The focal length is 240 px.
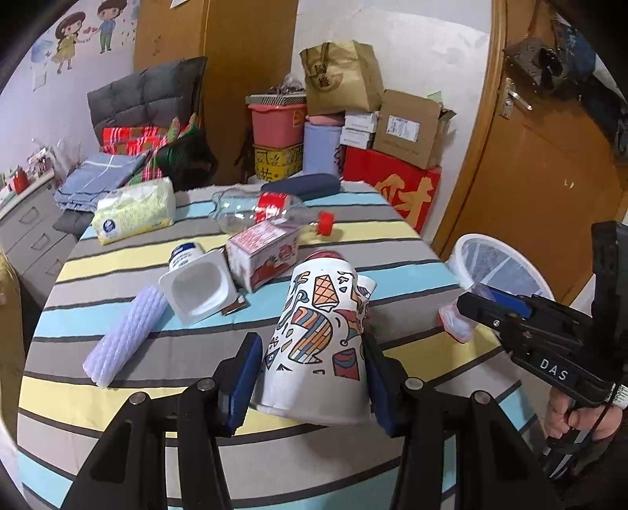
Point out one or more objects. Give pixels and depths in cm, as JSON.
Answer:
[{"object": "strawberry milk carton", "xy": [263, 249], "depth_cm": 21.7}, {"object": "striped table", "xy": [121, 379], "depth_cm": 14.9}, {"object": "white yogurt tub", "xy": [196, 286], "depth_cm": 19.1}, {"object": "tissue pack", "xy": [134, 210], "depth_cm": 26.5}, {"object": "red cap", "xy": [325, 223], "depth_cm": 28.1}, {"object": "navy case", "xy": [302, 186], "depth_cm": 37.9}]

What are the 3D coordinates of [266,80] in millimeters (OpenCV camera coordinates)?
(-205, -901, 833)

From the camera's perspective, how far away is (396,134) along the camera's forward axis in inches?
29.03

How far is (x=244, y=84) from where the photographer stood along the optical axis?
760mm

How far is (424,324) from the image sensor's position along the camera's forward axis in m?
0.228

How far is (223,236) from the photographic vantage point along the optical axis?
303 millimetres

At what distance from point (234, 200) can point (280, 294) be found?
0.436 ft

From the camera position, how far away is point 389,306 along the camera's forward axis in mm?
243

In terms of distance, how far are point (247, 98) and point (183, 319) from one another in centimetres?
101.7

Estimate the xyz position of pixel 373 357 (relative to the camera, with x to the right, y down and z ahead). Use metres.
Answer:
(0.026, 0.035, 0.094)

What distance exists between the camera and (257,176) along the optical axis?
42.32 inches

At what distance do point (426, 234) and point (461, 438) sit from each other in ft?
3.815

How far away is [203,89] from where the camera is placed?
62.6 cm

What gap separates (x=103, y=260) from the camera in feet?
0.812

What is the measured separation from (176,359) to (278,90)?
1.097 meters

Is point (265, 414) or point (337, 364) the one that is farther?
point (265, 414)

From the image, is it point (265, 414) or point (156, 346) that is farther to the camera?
point (156, 346)

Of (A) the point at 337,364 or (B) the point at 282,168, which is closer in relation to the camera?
(A) the point at 337,364
